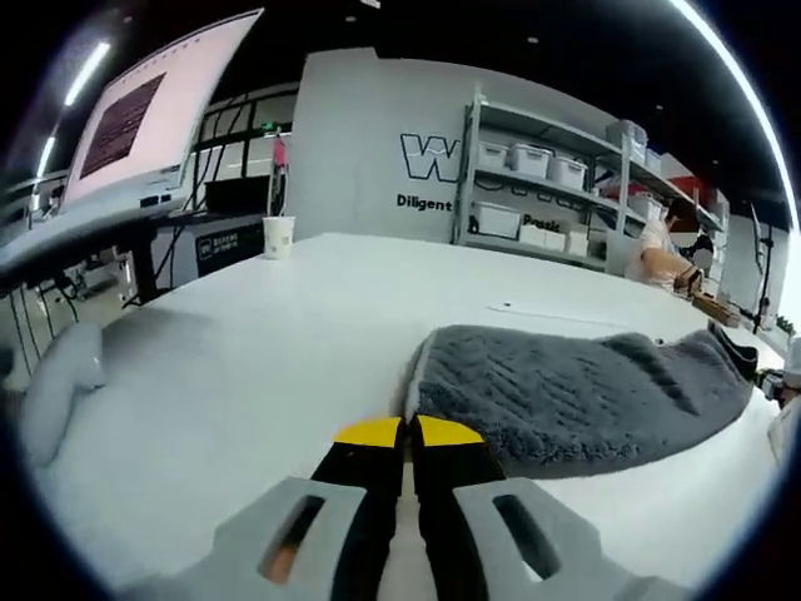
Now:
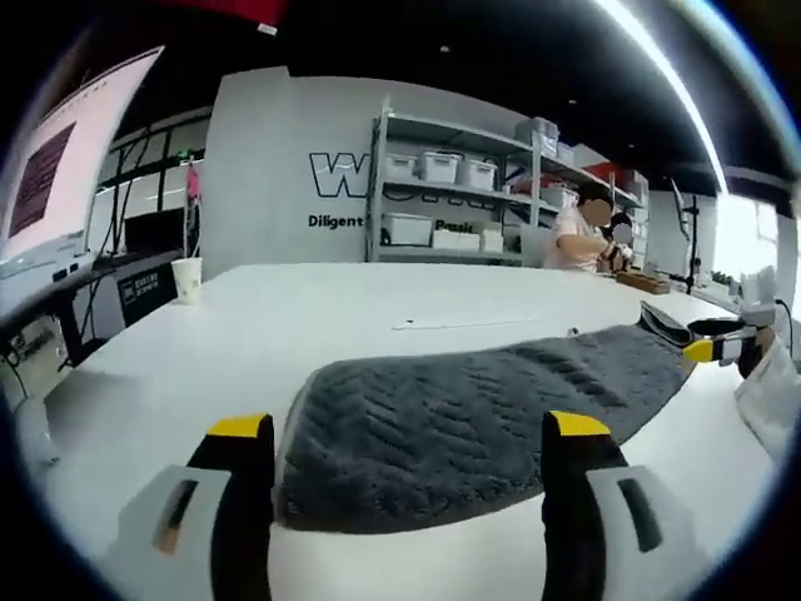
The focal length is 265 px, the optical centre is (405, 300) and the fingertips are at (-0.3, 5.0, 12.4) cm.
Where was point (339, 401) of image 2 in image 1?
[464, 354]
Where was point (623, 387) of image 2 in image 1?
[696, 398]
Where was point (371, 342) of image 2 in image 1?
[473, 316]
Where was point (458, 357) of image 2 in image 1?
[562, 340]
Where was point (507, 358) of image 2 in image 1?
[604, 350]
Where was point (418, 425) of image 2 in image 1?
[533, 387]
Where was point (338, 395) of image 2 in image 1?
[463, 349]
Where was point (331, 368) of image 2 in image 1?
[451, 328]
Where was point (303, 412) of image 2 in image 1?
[431, 356]
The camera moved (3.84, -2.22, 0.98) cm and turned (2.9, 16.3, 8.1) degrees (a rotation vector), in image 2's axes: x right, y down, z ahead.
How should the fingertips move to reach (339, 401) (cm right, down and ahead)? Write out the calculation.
Match in image 1: (464, 354)
Lens distortion: too large to triangulate
Depth by eye ≈ 18.0 cm
Right of the camera ≈ -4.9 cm
Down from the camera ≈ 7.4 cm
From the fingertips = (right, down, depth) - fingertips = (-4.9, 7.4, 18.0) - (-0.3, 5.0, 12.4) = (-4.6, 2.4, 5.6) cm
Would the fingertips close on that exact spot? no
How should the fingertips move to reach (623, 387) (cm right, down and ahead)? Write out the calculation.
Match in image 1: (696, 398)
Lens distortion: too large to triangulate
Depth by eye ≈ 18.3 cm
Right of the camera ≈ 21.5 cm
Down from the camera ≈ 8.6 cm
From the fingertips = (right, down, depth) - fingertips = (21.5, 8.6, 18.3) - (-0.3, 5.0, 12.4) = (21.8, 3.6, 5.9) cm
Would the fingertips close on that exact spot? no
